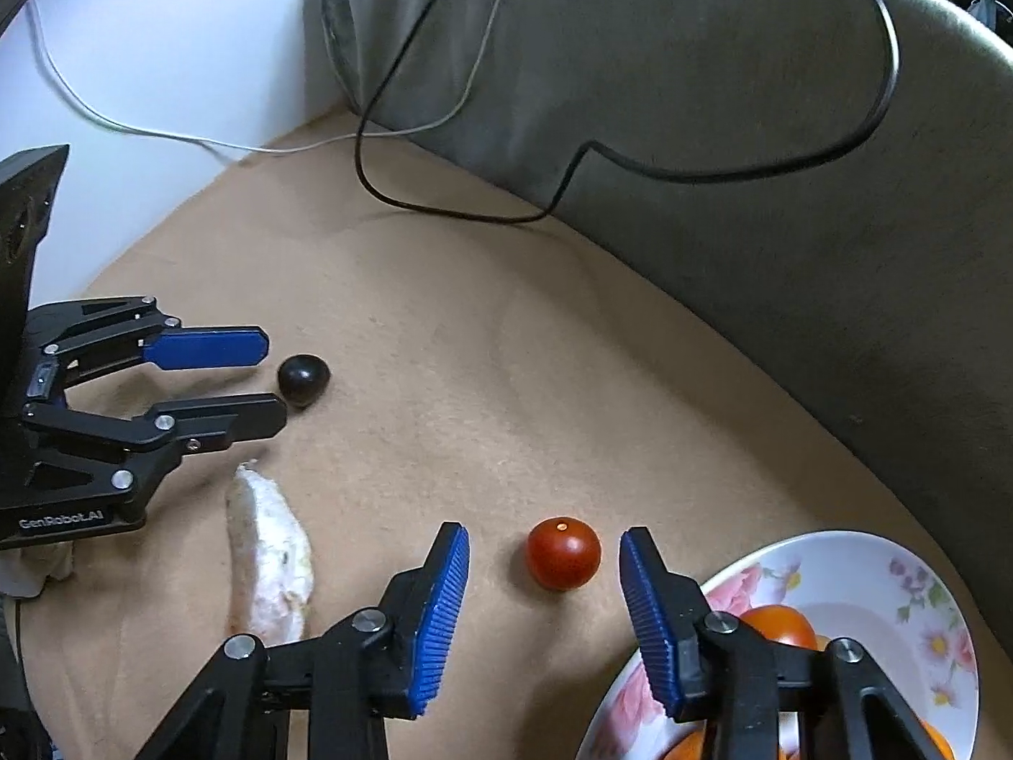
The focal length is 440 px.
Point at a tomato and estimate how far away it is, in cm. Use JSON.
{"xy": [562, 550], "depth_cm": 13.4}
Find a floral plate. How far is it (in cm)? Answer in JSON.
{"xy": [861, 586], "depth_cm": 12.5}
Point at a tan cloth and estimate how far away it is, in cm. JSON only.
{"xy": [514, 381], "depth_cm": 18.4}
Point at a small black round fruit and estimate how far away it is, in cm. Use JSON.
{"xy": [302, 378], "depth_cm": 16.1}
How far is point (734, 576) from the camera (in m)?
0.121
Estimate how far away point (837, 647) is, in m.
0.063
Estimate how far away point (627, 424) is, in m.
0.176
